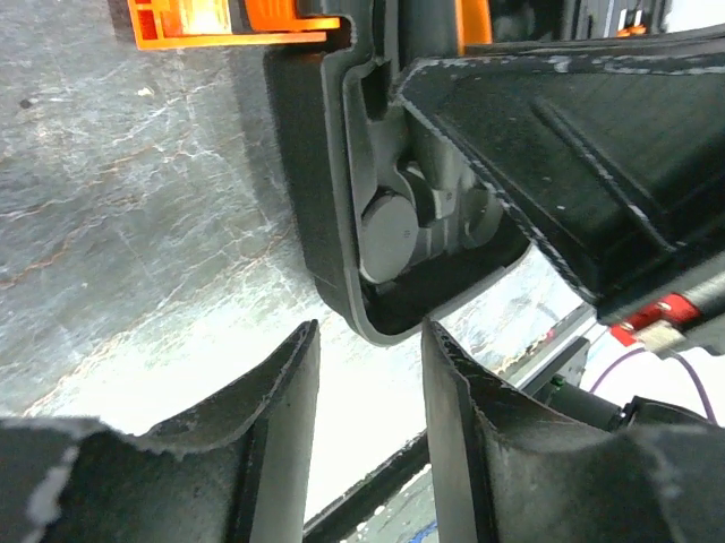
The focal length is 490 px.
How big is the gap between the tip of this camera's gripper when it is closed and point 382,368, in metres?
0.102

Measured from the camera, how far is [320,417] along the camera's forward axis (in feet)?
0.729

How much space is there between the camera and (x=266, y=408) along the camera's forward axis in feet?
0.272

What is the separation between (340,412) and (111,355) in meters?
0.117

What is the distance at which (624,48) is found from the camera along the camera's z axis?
0.373ft

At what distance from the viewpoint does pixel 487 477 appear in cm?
6.3

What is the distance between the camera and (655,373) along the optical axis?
0.636 meters

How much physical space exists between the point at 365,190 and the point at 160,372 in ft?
0.283

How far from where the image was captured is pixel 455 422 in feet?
0.276

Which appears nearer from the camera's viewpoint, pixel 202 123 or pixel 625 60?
pixel 625 60

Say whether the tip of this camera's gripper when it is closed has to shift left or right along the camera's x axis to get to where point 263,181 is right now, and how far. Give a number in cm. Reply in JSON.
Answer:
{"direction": "left", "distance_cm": 3.5}

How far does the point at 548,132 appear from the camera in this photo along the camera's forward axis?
12.5 centimetres

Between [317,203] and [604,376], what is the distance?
590mm

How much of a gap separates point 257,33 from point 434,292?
12.9 cm

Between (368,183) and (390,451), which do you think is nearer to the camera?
(368,183)

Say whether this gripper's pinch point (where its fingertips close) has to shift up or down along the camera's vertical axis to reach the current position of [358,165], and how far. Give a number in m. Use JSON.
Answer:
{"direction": "up", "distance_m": 0.051}

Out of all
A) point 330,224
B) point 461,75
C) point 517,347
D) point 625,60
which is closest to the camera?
point 625,60

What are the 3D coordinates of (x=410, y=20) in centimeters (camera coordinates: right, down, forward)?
(1.3, -6.9, 13.5)

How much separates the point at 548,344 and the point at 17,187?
0.408 meters

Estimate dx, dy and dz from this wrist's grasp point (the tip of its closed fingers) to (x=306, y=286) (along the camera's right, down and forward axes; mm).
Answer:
(-24, -13, 42)

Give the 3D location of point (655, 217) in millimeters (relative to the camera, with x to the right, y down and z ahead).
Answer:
(73, -13, 119)

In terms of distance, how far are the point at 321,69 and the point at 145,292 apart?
0.080 m

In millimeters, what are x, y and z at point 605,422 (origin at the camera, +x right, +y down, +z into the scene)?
(196, 122, 387)

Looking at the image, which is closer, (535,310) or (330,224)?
(330,224)

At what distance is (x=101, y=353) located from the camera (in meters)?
0.139

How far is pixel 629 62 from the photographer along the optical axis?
106mm

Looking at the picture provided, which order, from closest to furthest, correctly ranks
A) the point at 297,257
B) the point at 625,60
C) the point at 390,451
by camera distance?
1. the point at 625,60
2. the point at 297,257
3. the point at 390,451
